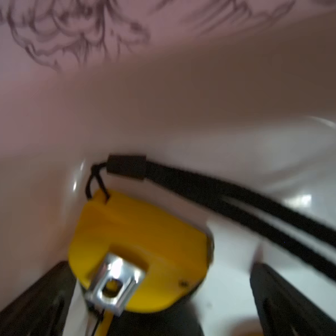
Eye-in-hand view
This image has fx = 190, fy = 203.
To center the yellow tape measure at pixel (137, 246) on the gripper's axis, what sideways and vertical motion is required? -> 11 mm left and 29 mm up.
